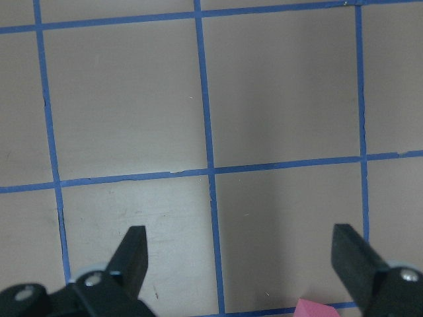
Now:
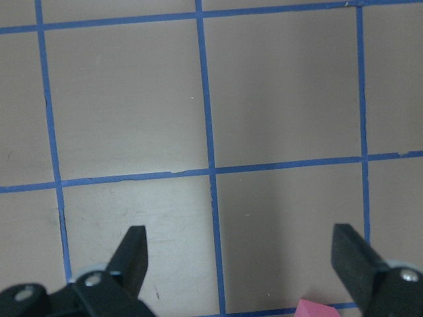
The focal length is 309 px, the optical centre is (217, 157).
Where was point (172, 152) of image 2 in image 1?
[171, 152]
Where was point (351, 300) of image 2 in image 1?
[351, 300]
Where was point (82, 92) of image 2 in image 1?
[81, 92]
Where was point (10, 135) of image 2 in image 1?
[9, 135]
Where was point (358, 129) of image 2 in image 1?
[357, 129]
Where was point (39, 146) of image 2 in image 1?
[38, 146]
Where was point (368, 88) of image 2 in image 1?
[367, 88]
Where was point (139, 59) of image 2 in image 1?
[137, 59]
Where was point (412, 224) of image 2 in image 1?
[411, 223]
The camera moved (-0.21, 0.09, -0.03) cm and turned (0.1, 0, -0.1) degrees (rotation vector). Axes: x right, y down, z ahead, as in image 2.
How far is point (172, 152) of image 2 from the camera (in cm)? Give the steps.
In image 1: (171, 152)
Lens distortion: small
Without the rotation = (171, 152) rotated by (-0.1, 0, 0.1) degrees = (171, 152)
Shift in x = 171 - 172 = -1 px, too small to triangulate
Depth ~ 48.1 cm
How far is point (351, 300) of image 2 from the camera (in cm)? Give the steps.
In image 1: (351, 300)
Lens distortion: small
Without the rotation = (351, 300) rotated by (-0.1, 0, 0.1) degrees = (351, 301)
Shift in y = 301 - 300 = 1 px, too small to triangulate
Depth ~ 50.4 cm
